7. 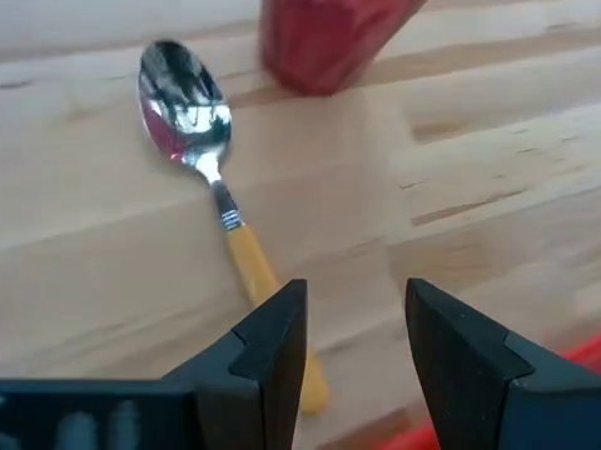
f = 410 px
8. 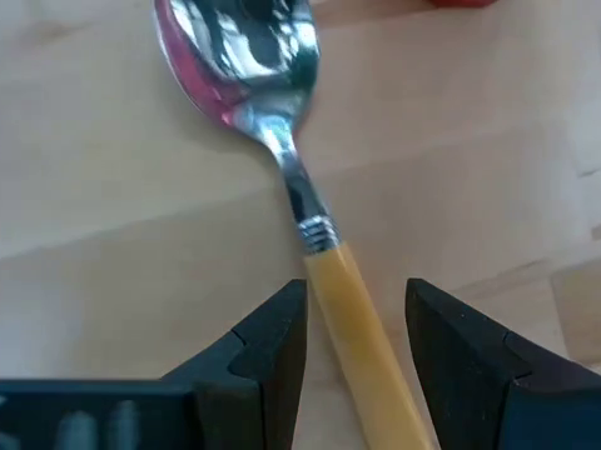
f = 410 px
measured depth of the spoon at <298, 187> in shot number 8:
118 millimetres.
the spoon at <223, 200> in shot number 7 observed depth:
210 millimetres.
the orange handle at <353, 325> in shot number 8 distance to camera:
117 millimetres.
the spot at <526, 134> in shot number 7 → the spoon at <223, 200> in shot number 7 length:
209 millimetres.
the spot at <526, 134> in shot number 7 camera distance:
269 millimetres.
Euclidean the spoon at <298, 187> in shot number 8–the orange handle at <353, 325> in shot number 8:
44 millimetres.
